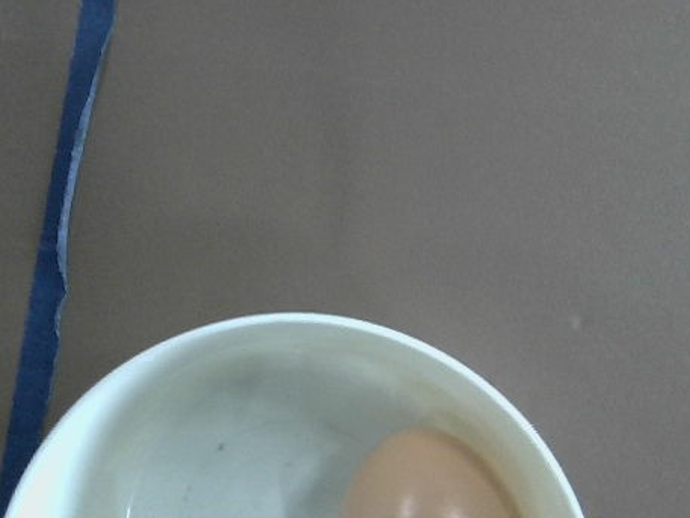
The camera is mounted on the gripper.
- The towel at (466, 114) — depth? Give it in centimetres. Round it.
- I can't tell, because I don't see any towel.
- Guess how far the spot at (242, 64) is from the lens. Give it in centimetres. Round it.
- The spot at (242, 64) sits about 19 centimetres away.
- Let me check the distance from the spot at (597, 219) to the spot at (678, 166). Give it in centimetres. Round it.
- Around 3 centimetres, point to point.
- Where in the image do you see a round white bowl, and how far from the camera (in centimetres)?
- (261, 333), 17 centimetres
